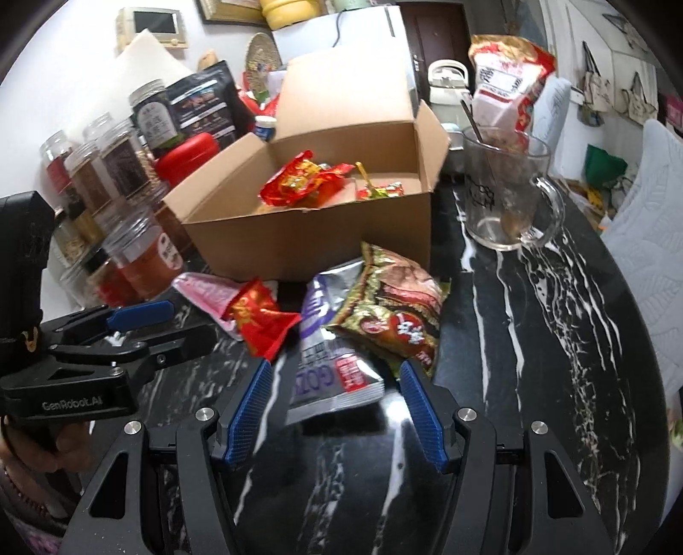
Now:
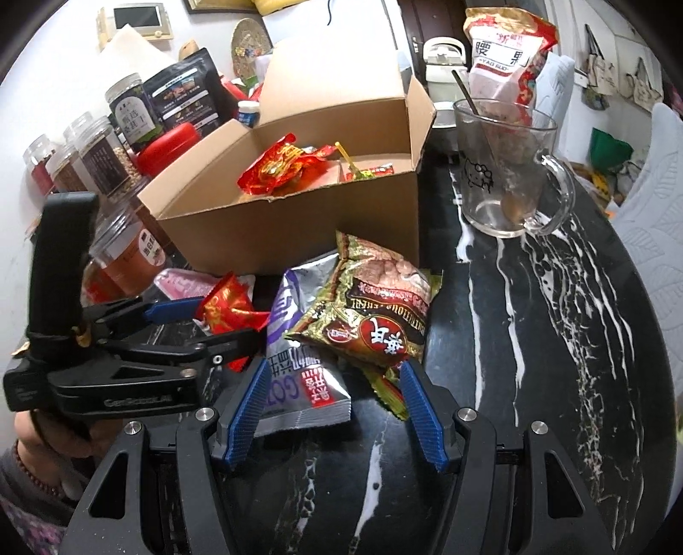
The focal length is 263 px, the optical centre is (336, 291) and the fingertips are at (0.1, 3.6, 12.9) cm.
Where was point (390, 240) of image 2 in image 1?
[407, 250]
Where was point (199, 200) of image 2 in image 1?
[222, 208]
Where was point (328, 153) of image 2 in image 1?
[346, 170]
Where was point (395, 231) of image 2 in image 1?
[411, 243]
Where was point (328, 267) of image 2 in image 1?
[354, 273]
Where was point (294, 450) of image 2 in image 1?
[323, 436]
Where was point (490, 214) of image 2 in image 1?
[490, 230]
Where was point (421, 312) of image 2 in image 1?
[436, 311]
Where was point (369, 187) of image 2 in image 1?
[390, 204]
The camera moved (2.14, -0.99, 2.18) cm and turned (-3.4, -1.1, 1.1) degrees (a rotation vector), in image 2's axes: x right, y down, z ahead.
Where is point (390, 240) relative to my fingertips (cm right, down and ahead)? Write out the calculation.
Same point in image 1: (407, 250)
Lens distortion: small
Without the rotation = (407, 250) rotated by (3.4, 1.1, -1.1) degrees = (412, 232)
Parallax in x = 412 - 390 = 22 px
Pixels from centre = 412 - 336 = 76 px
Depth = (focal length × move right - pixels from centre × move ahead) / parallax = (263 × 2.14 - 76 × 2.18) / 22 = (562.82 - 165.68) / 22 = 397.14 / 22 = 18.1 cm
Right of the camera ≈ 3.8 cm
Down from the camera ≈ -3.6 cm
From the fingertips = (right, down, depth) - fingertips = (3.8, -3.6, 18.1) - (0.1, 3.6, 12.9) = (3.7, -7.2, 5.2) cm
Between the fingers? no
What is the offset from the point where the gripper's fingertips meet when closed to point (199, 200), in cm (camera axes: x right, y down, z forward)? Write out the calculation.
Same point in image 1: (222, 208)
Lens distortion: too large to triangulate
Depth ≈ 26.1 cm
Right of the camera ≈ -15.7 cm
Down from the camera ≈ -10.5 cm
From the fingertips = (right, down, depth) - fingertips = (-15.7, -10.5, 26.1) - (0.1, 3.6, 12.9) = (-15.8, -14.1, 13.2) cm
Between the fingers? no
